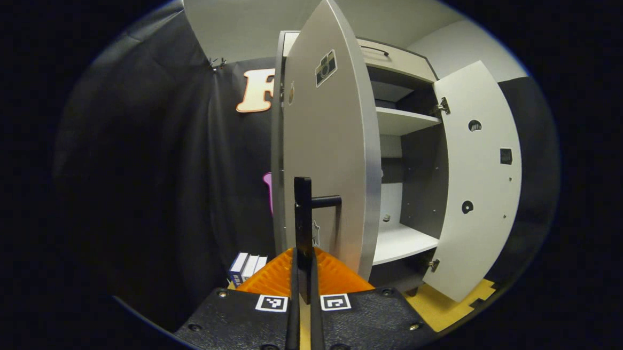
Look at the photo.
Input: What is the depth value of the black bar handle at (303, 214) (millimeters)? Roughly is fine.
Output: 114 mm
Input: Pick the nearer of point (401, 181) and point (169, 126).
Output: Point (169, 126)
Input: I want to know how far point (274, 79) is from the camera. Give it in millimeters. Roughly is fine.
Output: 328 mm
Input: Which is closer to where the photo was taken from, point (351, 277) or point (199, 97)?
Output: Point (351, 277)
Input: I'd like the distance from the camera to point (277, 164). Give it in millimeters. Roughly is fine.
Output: 326 mm
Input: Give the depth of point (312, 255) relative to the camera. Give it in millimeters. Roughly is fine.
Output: 115 mm
